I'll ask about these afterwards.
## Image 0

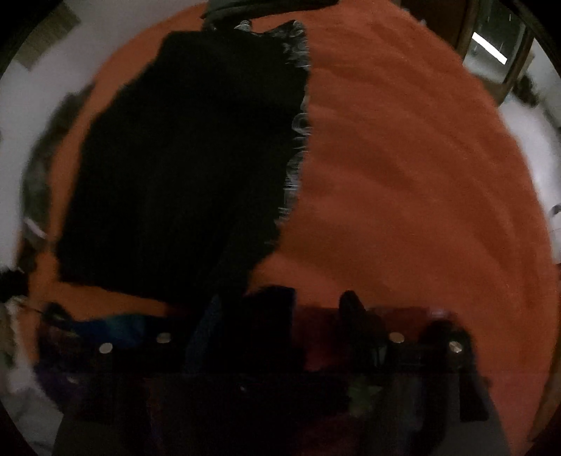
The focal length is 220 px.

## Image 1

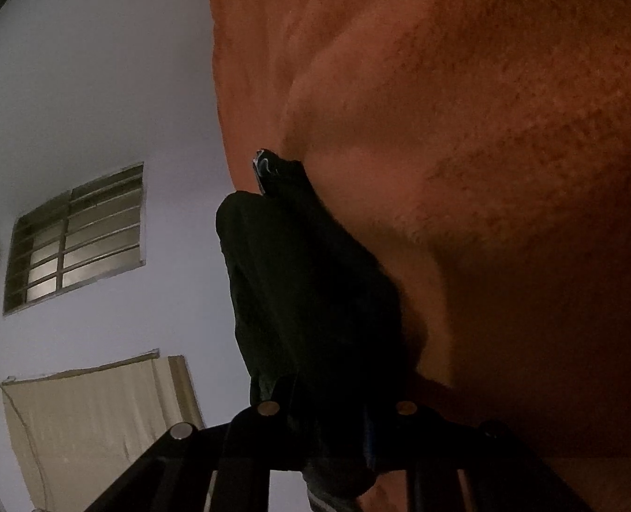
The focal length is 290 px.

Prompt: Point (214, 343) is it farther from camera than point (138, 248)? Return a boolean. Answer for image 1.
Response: false

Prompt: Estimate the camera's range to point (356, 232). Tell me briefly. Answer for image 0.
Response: 15 centimeters from the camera.

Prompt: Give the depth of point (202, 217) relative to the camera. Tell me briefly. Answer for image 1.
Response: Roughly 103 centimeters from the viewpoint.

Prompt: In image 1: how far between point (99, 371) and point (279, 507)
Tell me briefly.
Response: 79 centimeters or so.

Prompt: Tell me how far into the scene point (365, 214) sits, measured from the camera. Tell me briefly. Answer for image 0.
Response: Depth: 15 centimeters.

